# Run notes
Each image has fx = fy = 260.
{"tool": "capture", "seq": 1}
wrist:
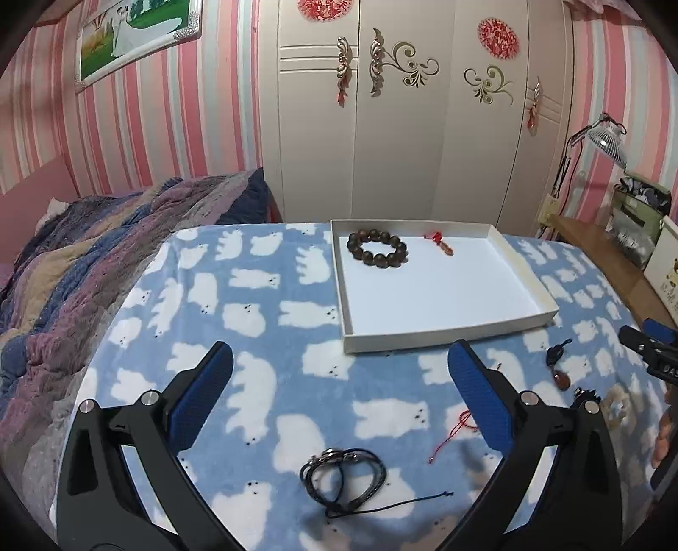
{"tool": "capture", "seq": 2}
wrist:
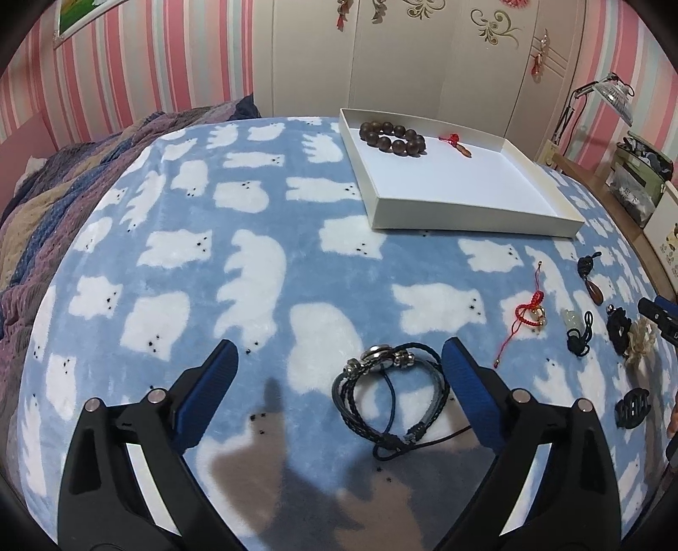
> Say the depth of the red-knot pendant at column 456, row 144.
Close to 369 mm.
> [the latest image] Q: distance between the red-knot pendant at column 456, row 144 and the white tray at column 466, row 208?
Around 235 mm.
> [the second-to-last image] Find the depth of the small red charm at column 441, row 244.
Somewhere near 444 mm.
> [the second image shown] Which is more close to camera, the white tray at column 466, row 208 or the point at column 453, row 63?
That's the white tray at column 466, row 208.
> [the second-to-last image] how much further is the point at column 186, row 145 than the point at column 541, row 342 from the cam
Approximately 1173 mm.
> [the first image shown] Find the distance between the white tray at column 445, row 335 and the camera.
The depth is 273 mm.
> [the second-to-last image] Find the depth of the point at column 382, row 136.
It's about 983 mm away.
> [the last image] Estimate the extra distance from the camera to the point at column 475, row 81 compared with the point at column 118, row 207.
by 590 mm
